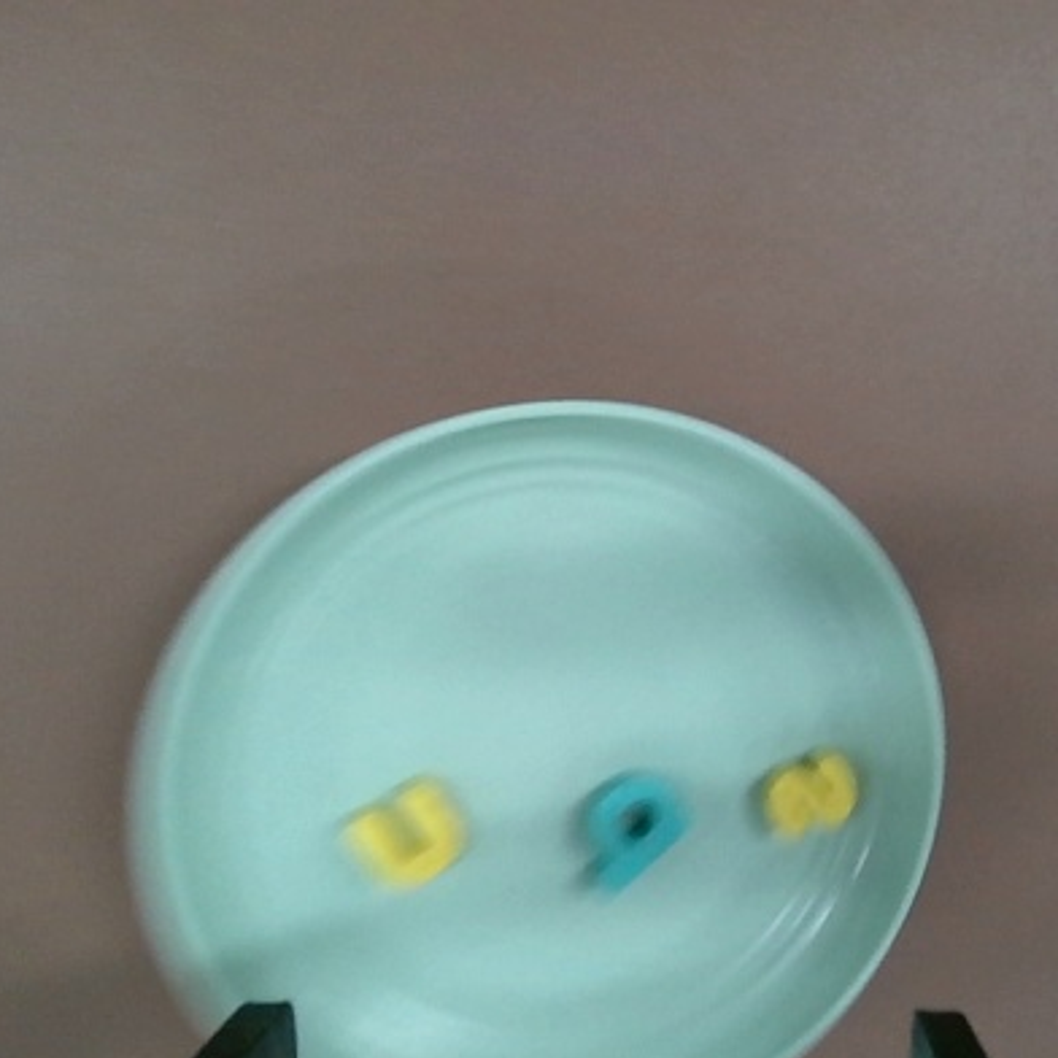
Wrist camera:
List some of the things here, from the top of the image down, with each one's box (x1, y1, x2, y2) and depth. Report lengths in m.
1. yellow letter: [761, 750, 858, 839]; 0.293 m
2. blue letter: [586, 772, 688, 891]; 0.288 m
3. yellow letter: [343, 777, 467, 888]; 0.271 m

